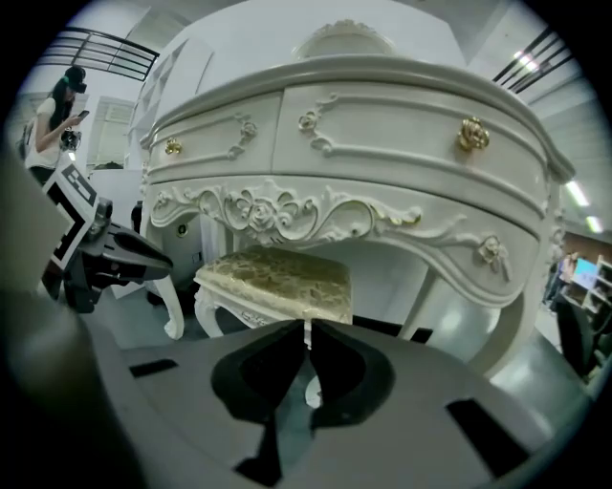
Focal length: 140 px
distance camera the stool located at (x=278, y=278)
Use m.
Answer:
0.285 metres
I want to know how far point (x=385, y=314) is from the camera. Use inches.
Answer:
23.2 inches
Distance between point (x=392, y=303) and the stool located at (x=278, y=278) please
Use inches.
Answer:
21.7 inches
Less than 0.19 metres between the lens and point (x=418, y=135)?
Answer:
yep
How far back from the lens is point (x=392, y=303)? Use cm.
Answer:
56.5 centimetres
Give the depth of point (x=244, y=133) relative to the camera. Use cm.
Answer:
15.4 centimetres
